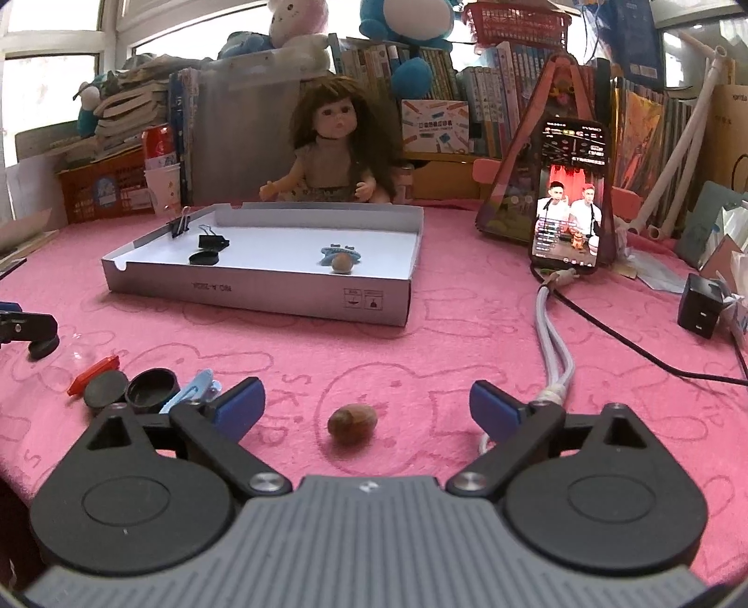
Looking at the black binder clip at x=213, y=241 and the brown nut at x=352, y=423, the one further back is the black binder clip.
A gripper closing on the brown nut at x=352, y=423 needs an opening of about 2.4 centimeters.
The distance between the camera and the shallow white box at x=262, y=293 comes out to 24.9 centimeters.
